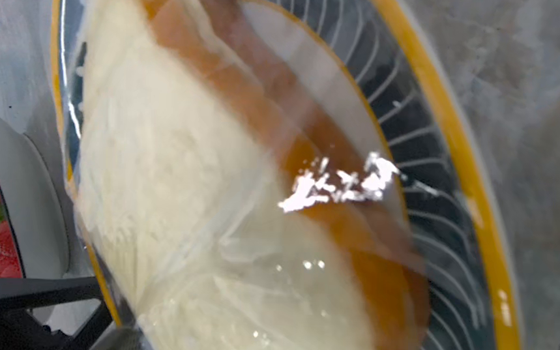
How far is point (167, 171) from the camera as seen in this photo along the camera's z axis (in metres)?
0.13

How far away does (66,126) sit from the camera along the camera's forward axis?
7.29 inches

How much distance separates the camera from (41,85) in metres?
0.36

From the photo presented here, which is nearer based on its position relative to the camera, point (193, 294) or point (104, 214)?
point (193, 294)

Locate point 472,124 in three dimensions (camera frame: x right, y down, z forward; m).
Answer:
(0.047, -0.011, 0.100)

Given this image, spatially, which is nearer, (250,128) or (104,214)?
(250,128)

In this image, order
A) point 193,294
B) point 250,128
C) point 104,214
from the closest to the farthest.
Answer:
1. point 250,128
2. point 193,294
3. point 104,214

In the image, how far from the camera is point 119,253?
0.16 m

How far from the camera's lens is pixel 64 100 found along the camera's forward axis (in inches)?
7.20

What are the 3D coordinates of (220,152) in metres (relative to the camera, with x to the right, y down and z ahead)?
(-0.014, -0.006, 0.113)

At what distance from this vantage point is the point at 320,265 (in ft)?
0.35

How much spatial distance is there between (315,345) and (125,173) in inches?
2.93

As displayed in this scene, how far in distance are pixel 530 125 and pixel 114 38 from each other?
4.50 inches

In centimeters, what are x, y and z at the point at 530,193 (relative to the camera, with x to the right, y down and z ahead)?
(5.8, 0.4, 9.4)

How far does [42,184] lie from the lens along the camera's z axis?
0.39 metres

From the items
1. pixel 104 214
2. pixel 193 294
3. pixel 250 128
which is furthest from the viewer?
pixel 104 214

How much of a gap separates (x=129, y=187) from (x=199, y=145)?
0.129ft

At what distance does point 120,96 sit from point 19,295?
0.545ft

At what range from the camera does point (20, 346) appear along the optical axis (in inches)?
10.87

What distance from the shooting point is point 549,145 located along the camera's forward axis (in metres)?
0.09

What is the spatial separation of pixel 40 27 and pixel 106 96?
0.22 meters

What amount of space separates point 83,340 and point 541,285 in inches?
9.54
